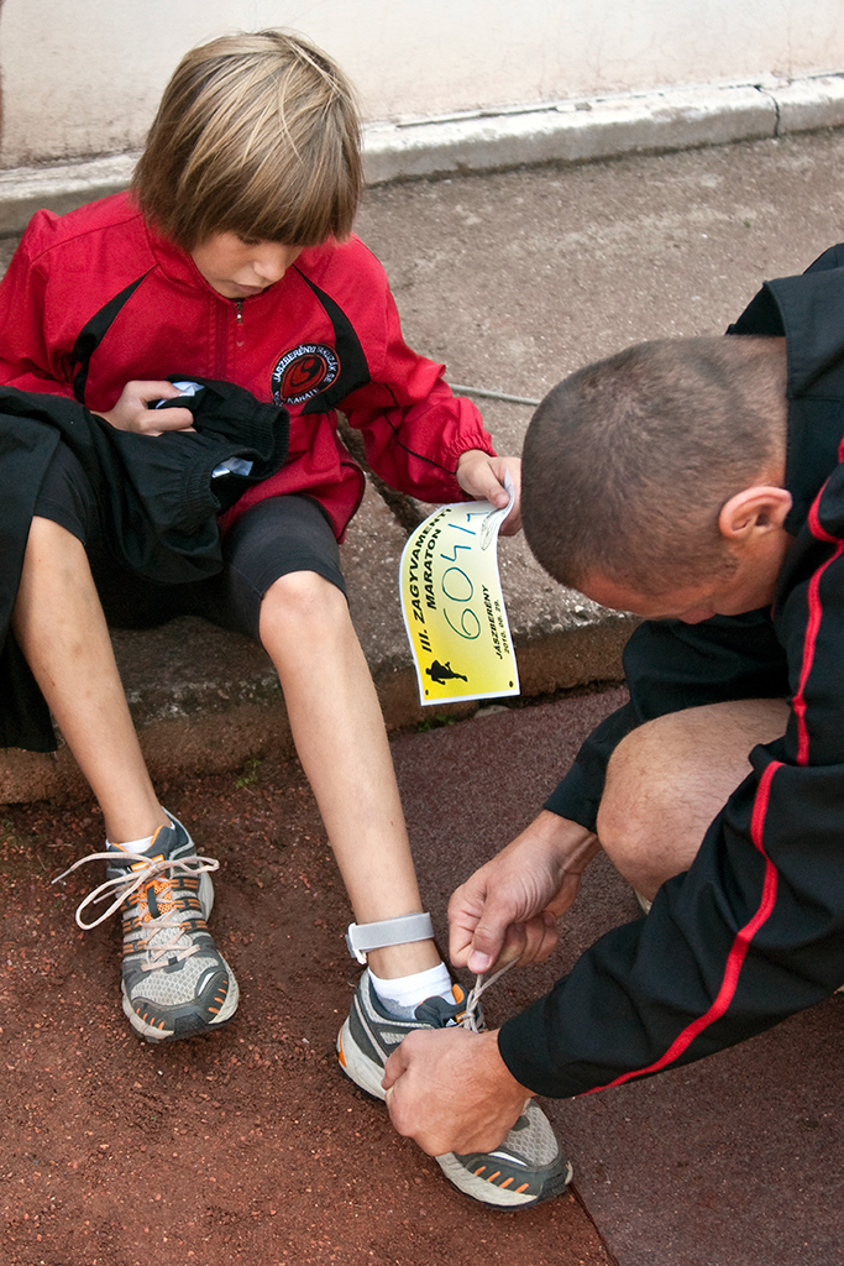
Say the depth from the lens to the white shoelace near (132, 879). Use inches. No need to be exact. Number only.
61
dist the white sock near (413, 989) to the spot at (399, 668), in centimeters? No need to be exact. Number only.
36
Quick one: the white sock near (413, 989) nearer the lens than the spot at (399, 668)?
Yes.
